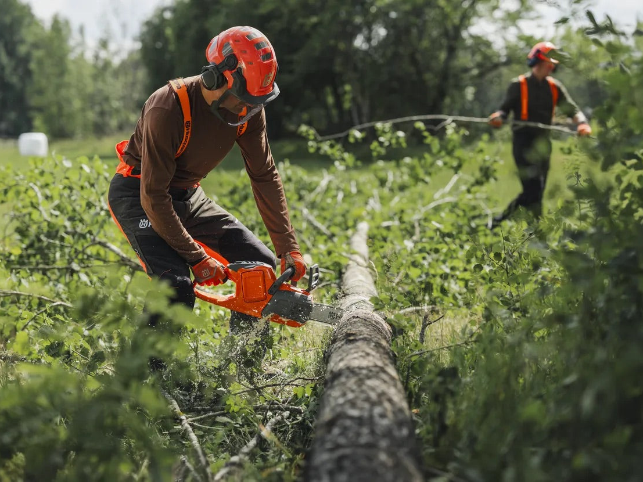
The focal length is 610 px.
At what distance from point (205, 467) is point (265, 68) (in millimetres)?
1831

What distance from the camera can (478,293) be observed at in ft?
13.0

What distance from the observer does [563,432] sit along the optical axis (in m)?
1.69

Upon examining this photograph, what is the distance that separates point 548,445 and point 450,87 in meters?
22.2

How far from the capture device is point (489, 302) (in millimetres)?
2298

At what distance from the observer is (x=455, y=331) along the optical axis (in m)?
3.60

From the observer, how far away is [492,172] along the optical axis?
6.24 meters

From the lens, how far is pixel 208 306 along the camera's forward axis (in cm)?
398

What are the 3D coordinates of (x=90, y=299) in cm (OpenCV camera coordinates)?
(-71, 18, 189)

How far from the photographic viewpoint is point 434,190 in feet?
30.7

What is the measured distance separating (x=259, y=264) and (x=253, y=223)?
103 inches

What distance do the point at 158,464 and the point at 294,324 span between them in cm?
155

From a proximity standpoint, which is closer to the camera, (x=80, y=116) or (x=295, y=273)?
(x=295, y=273)

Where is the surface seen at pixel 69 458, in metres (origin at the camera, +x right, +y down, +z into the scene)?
(-0.89, 0.77, 2.15)

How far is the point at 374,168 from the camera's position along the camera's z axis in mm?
6776

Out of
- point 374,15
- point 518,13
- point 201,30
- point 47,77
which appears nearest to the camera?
point 518,13

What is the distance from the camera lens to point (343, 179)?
7.49 m

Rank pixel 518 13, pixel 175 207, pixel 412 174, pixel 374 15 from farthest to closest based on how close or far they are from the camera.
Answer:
1. pixel 374 15
2. pixel 518 13
3. pixel 412 174
4. pixel 175 207

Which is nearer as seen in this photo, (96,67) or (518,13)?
(518,13)

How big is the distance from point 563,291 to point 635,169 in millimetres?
640

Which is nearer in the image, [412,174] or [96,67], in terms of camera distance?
[412,174]

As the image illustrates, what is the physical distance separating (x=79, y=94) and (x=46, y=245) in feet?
146

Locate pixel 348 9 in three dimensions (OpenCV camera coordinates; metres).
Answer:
(0.91, -7.71, 20.32)
